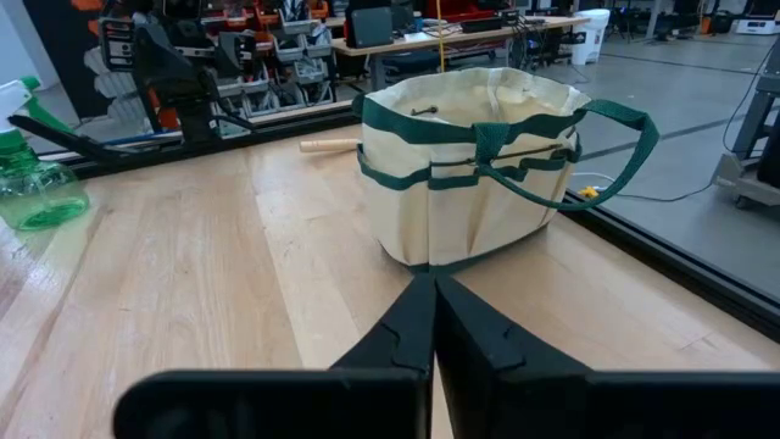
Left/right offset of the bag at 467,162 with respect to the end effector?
43 millimeters right or so.
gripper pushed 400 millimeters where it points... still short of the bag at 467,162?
no
